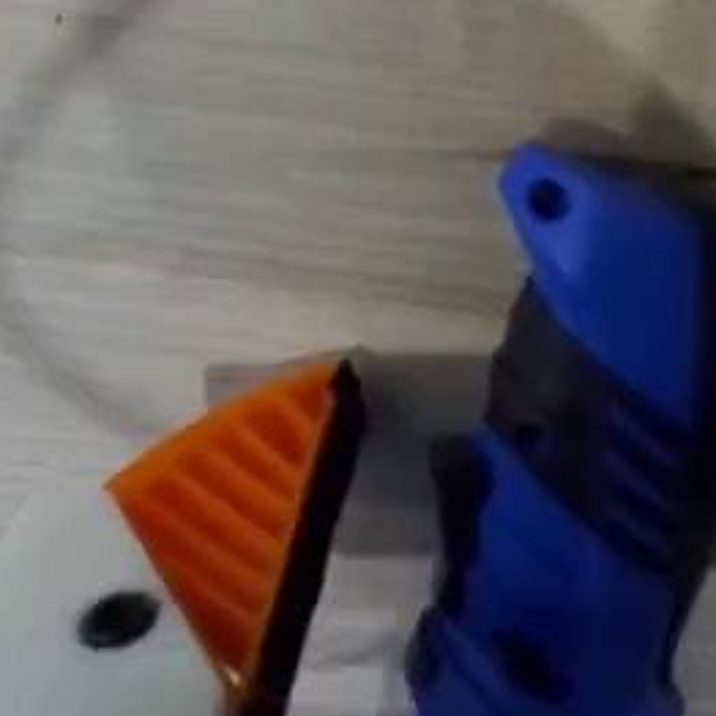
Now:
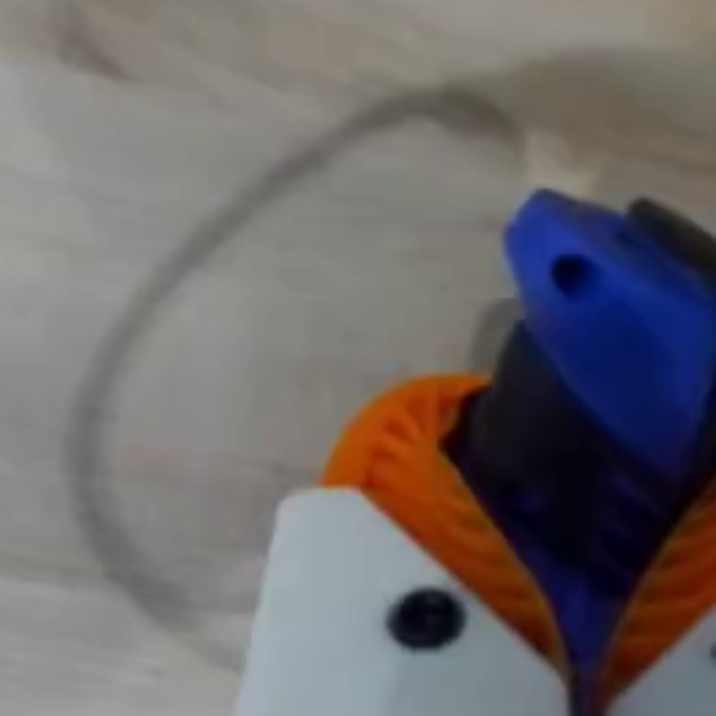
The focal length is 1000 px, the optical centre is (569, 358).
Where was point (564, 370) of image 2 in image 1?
moved
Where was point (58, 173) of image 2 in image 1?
out of view
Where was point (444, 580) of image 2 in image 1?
on the gripper
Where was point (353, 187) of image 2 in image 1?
out of view
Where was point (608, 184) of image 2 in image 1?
out of view
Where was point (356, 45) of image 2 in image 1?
out of view
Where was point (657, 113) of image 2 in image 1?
out of view
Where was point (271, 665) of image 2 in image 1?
on the gripper
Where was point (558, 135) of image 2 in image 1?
out of view
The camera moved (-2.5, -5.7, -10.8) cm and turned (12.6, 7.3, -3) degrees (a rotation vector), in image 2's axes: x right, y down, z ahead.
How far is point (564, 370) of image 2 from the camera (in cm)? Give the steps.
In image 1: it moved, so can't triangulate
Depth by eye ≈ 17.1 cm
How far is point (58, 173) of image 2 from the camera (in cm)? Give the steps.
In image 1: out of view, so can't triangulate
Depth by eye ≈ 25.9 cm
